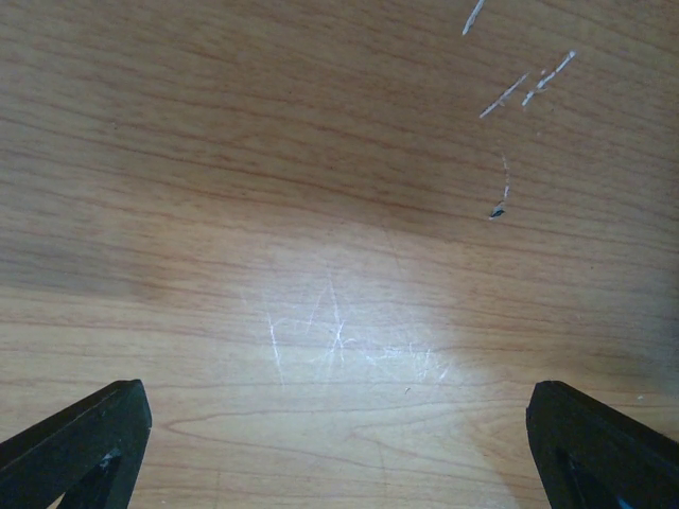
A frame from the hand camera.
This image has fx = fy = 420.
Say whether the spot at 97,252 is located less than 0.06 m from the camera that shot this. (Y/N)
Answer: N.
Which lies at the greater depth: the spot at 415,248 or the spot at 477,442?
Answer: The spot at 477,442.
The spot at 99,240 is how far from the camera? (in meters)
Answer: Approx. 0.113 m.
